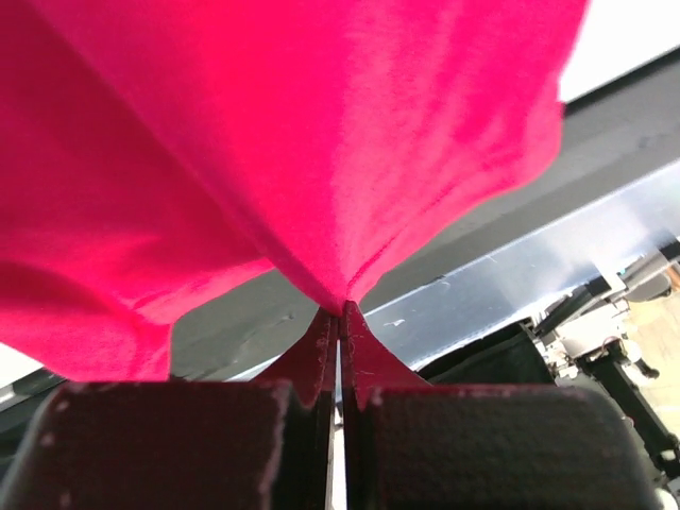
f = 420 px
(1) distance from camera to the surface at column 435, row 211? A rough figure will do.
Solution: 0.16 m
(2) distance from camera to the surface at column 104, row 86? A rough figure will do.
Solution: 0.08 m
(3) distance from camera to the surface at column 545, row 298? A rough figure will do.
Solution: 0.58 m
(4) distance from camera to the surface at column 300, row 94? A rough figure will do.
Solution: 0.10 m
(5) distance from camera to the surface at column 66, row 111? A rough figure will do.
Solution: 0.08 m
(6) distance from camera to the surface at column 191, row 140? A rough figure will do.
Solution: 0.10 m
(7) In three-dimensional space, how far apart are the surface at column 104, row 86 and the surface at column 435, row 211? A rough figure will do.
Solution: 0.12 m
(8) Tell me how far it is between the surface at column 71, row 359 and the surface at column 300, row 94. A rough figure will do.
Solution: 0.11 m
